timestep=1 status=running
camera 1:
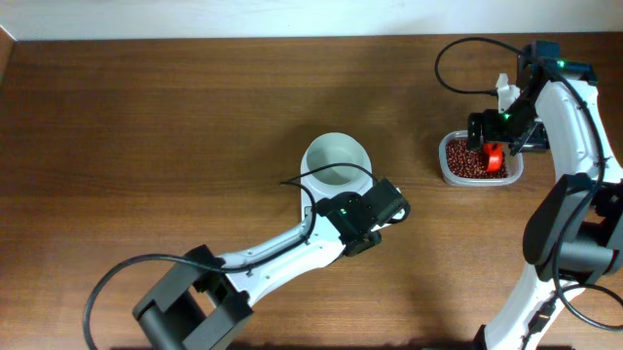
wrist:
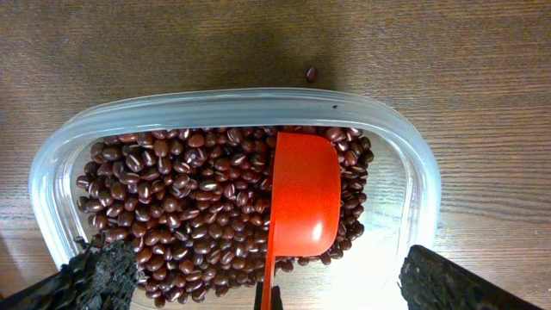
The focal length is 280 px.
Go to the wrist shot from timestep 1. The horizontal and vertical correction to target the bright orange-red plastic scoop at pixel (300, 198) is 1.1 centimeters right and 0.7 centimeters up.
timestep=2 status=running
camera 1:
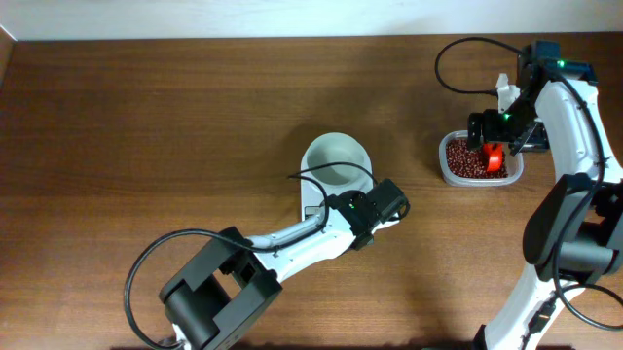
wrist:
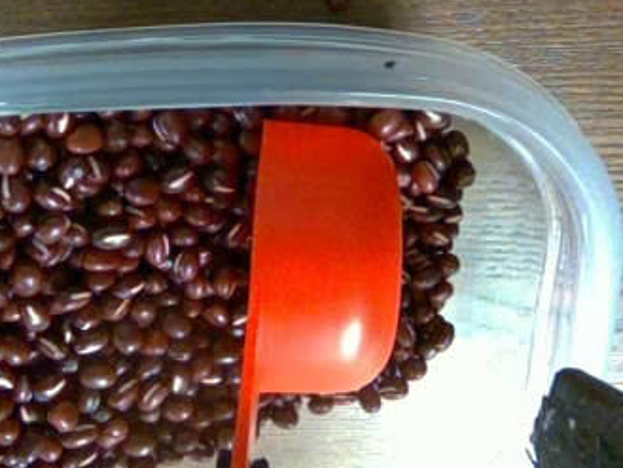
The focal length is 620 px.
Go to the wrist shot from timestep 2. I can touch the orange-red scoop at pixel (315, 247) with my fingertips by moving 1.1 centimeters right, 1.1 centimeters up and 2.5 centimeters forward.
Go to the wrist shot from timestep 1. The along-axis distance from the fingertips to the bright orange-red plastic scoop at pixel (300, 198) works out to 2.4 centimeters.
